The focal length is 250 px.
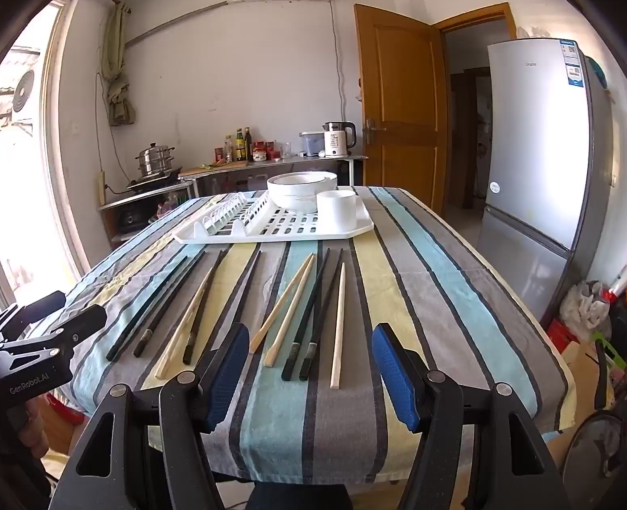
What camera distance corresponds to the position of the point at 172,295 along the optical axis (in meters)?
0.28

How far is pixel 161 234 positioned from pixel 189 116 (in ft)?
5.10

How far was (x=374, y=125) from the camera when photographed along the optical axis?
1.51 meters

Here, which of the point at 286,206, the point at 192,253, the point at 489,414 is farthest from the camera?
the point at 286,206

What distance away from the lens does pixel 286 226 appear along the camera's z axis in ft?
1.53

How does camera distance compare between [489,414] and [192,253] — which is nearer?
[489,414]

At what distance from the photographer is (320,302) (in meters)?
0.27

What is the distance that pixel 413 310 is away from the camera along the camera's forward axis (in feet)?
0.83

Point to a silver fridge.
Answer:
[544,157]

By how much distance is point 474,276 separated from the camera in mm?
300

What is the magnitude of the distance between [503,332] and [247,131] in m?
1.89

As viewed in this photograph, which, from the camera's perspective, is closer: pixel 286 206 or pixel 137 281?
pixel 137 281

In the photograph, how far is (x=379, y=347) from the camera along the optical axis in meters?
0.10

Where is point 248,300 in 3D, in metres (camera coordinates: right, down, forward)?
(-0.076, 0.052, 0.278)

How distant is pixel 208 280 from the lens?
316mm

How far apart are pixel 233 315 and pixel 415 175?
186.3cm

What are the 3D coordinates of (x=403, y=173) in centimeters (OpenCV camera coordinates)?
(67.9, -61.7, 171.9)

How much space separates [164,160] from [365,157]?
4.447 feet

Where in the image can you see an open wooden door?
(403, 109)
